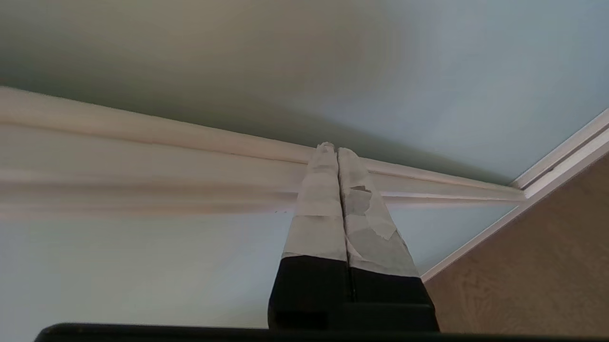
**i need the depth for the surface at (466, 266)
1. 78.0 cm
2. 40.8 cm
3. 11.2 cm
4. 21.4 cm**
1. 78.0 cm

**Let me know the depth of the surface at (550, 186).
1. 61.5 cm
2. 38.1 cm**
1. 61.5 cm

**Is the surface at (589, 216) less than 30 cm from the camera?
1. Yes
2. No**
2. No

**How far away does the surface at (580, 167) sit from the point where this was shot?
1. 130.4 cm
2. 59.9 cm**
2. 59.9 cm

